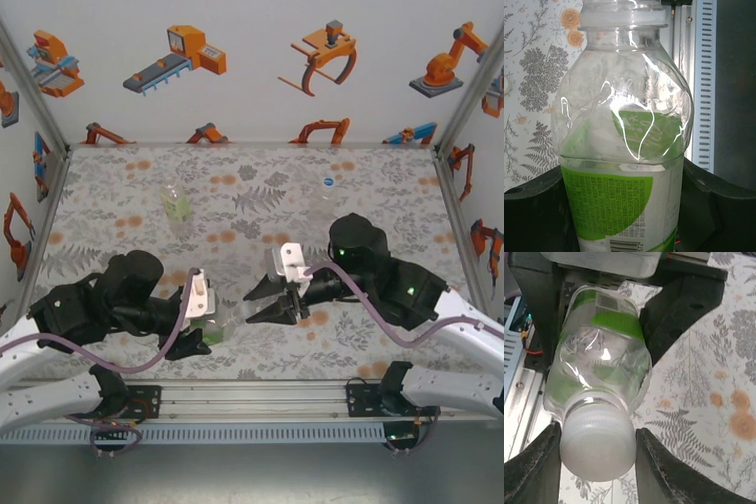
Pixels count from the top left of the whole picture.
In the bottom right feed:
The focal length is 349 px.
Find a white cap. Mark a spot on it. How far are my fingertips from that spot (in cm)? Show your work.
Where the fingertips would meet: at (598, 435), depth ≈ 14.9 cm
White cap: at (597, 440), depth ≈ 13.9 cm
Ahead = object depth - fingertip depth = 13.9 - 14.9 = -1.0 cm
Right of the fingertips ≈ -0.1 cm
Down from the fingertips ≈ 0.1 cm
Distance = √(ahead² + right² + down²) = √((-1.0)² + (-0.1)² + 0.1²) = 1.0 cm
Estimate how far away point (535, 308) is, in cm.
19.6
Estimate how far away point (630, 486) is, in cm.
45.7
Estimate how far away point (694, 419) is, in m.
0.510
